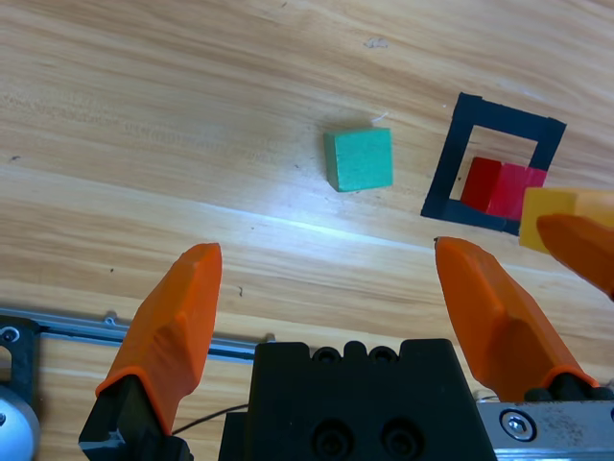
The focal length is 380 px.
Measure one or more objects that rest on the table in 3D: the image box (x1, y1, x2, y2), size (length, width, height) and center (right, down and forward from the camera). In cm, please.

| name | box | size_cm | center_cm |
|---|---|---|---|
| green cube | [324, 128, 393, 192] | [4.4, 4.1, 4.1] | [3.5, -5.5, 28.0] |

